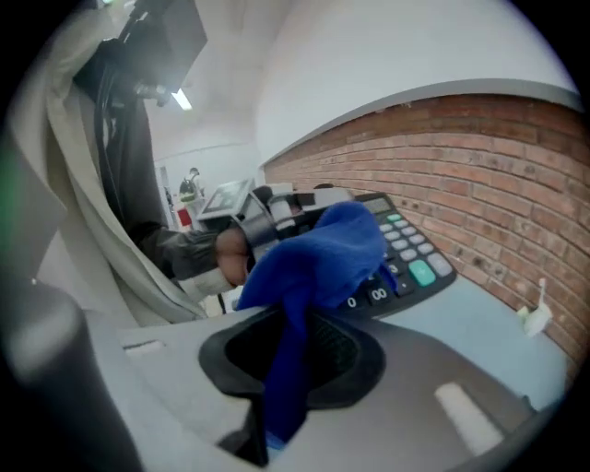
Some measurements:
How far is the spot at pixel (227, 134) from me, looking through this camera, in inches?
Close to 113.7 in.

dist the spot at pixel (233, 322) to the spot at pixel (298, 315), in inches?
approx 1.9 in

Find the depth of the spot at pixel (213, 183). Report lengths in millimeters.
Estimated at 3257 mm.

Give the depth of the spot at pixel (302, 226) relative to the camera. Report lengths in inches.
I'd say 6.5 in.

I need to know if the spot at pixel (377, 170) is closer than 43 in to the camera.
Yes

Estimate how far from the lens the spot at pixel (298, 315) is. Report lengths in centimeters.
About 9.8 cm from the camera.

